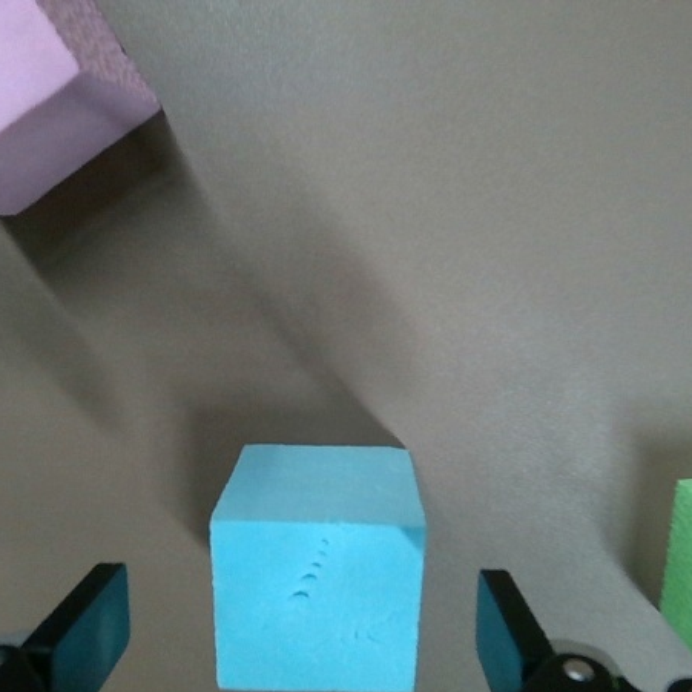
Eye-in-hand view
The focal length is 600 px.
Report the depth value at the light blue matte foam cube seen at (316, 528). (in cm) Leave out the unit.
16.7

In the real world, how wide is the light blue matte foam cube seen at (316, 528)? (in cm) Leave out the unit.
6.0

